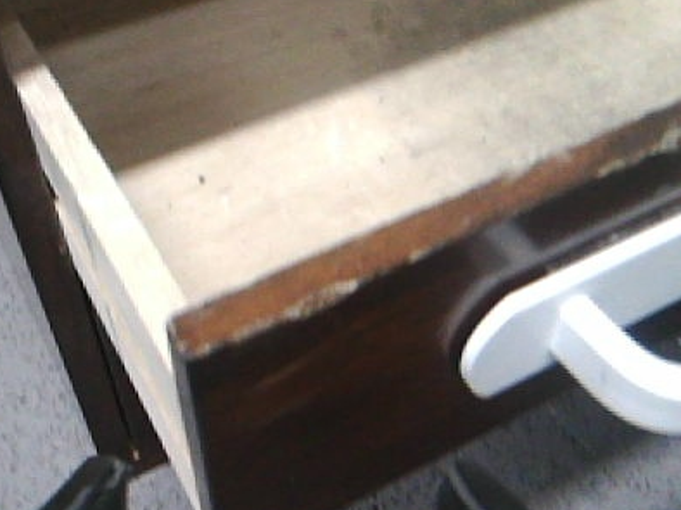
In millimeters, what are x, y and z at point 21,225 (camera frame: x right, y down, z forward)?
(-86, -8, 226)

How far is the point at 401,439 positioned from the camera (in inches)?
7.09

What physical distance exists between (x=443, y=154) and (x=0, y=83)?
141 mm

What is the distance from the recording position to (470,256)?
151 millimetres

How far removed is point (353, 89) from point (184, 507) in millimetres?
166

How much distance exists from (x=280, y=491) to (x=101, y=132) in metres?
0.16

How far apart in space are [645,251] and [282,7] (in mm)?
201

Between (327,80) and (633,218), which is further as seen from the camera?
(327,80)

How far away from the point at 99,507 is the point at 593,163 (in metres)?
0.11

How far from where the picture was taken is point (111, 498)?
0.10 m

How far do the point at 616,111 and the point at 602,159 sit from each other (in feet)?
0.48

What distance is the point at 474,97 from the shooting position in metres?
0.30

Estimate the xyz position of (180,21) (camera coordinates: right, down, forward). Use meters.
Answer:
(-0.060, -0.087, 0.317)

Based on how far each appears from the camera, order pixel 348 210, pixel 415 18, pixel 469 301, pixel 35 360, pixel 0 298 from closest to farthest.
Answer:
pixel 469 301, pixel 348 210, pixel 415 18, pixel 35 360, pixel 0 298

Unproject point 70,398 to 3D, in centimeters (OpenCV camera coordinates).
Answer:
(-11.3, 6.0, 35.0)

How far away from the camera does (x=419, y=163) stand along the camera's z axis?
0.28 m

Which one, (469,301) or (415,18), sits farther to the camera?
(415,18)

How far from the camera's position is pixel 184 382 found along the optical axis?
136 mm

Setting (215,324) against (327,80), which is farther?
(327,80)

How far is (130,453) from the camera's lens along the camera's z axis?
0.31 meters

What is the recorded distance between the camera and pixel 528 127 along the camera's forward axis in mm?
290

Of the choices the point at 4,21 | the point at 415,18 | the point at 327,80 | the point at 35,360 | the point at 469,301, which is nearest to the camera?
the point at 469,301

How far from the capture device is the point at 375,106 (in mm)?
297
